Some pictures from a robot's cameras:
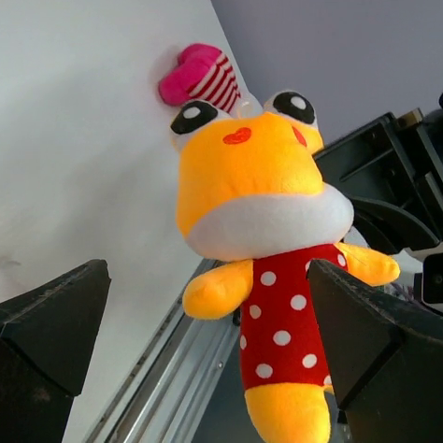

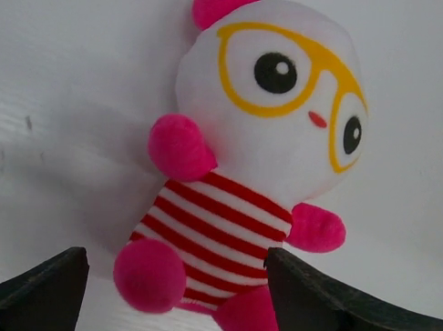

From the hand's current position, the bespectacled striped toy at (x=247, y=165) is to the right.
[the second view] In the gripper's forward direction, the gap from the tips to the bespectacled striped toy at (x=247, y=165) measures 48 millimeters.
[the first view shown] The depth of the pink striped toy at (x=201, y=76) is 455 millimeters.
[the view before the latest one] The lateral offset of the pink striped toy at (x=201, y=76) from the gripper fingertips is 19 millimeters to the left.
